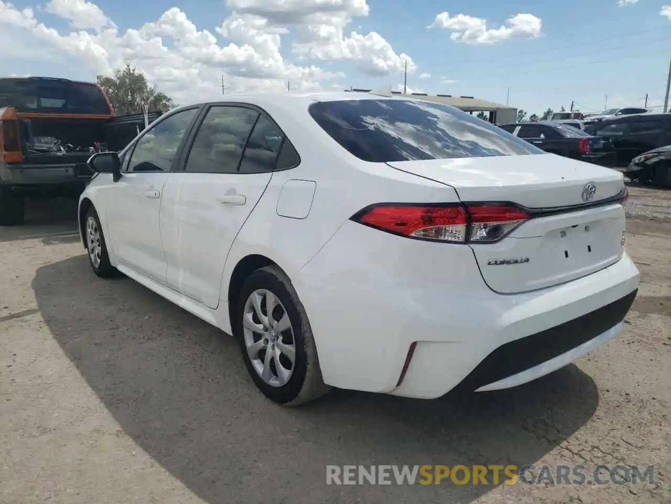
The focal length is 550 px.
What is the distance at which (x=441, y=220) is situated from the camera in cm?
222

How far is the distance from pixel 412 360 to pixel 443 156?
40.5 inches

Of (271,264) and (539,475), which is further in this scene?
(271,264)

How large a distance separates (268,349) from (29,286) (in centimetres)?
325

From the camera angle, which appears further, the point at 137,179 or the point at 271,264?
the point at 137,179

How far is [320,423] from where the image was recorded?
9.24 feet

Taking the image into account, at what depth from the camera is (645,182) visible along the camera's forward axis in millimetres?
12852

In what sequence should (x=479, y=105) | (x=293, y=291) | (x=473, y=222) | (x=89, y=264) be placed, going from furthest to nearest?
(x=479, y=105) > (x=89, y=264) > (x=293, y=291) > (x=473, y=222)

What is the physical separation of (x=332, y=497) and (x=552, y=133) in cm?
1385

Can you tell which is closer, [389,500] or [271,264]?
[389,500]

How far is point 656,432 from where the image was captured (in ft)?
8.80

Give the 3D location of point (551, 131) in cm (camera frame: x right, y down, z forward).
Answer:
(559, -312, 1430)

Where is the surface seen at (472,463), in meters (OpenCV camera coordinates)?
(0.62, 0.95, 2.48)

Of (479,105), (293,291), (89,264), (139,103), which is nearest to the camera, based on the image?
(293,291)

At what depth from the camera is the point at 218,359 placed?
3.56 m

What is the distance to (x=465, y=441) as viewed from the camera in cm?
265

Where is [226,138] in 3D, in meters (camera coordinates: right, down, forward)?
(-0.67, -0.69, 3.39)

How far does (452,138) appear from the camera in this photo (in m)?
2.97

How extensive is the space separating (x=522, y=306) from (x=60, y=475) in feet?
6.98

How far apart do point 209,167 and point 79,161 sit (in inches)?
194

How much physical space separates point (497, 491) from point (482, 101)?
184 feet

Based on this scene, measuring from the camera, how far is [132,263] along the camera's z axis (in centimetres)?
441

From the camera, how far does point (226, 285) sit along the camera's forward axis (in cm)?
316
